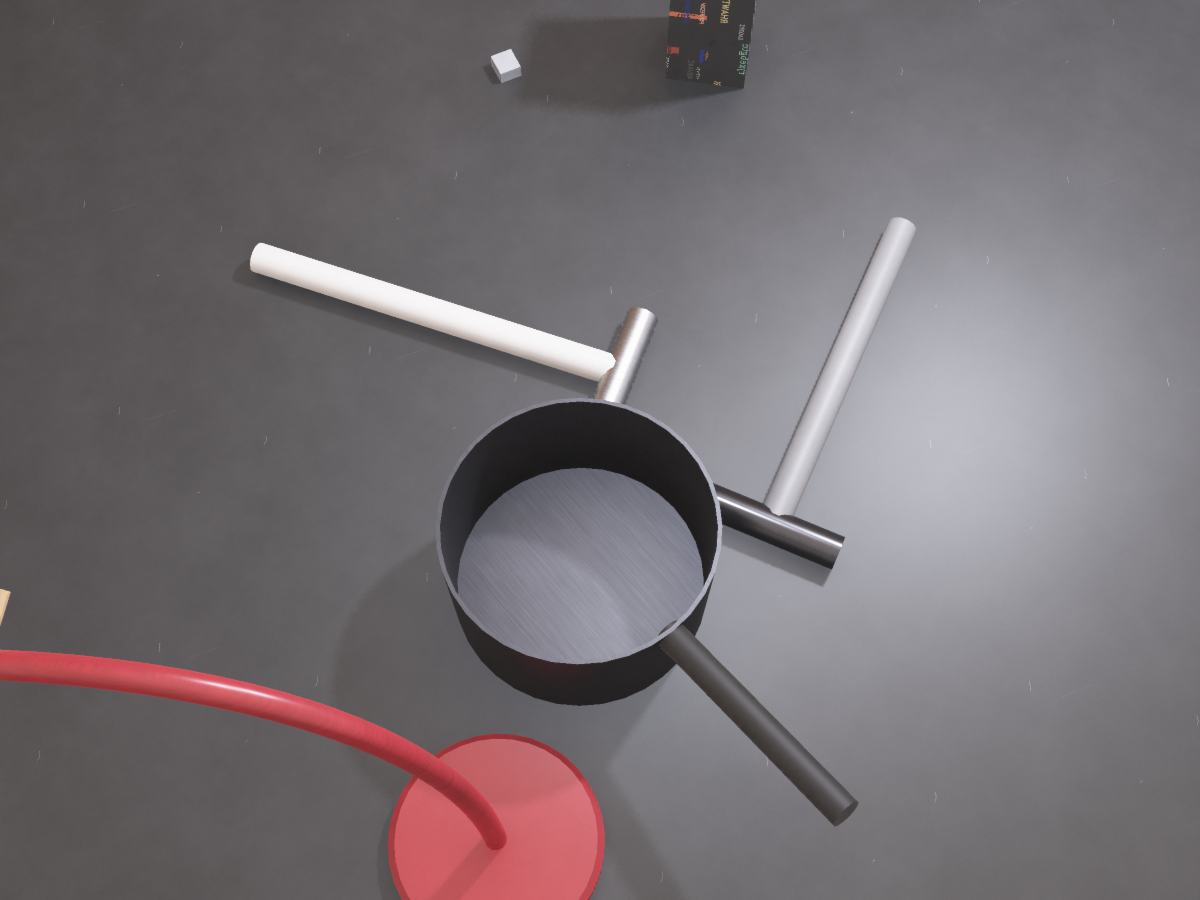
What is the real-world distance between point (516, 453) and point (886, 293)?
0.341m

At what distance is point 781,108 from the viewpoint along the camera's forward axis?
4.467ft

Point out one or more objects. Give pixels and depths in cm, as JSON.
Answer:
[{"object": "pot", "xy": [598, 567], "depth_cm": 117.5}]

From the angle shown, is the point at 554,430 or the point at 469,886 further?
the point at 554,430

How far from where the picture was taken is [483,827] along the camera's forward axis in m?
1.001

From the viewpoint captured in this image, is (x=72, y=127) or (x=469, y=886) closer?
(x=469, y=886)

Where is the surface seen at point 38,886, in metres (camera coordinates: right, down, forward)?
(-0.395, 0.307, 1.079)

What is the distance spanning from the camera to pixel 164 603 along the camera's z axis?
1.167m

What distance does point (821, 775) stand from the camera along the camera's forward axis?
0.972 meters

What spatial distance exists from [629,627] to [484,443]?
181 mm

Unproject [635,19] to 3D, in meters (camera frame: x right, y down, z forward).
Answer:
(0.032, -0.394, 1.403)

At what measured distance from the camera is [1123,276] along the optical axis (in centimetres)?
128.9

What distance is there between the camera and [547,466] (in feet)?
3.932

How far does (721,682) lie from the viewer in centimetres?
101.4

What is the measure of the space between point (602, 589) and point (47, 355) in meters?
0.498

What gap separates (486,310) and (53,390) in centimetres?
35.6

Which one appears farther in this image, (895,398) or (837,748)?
(895,398)

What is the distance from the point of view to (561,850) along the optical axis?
1072 millimetres
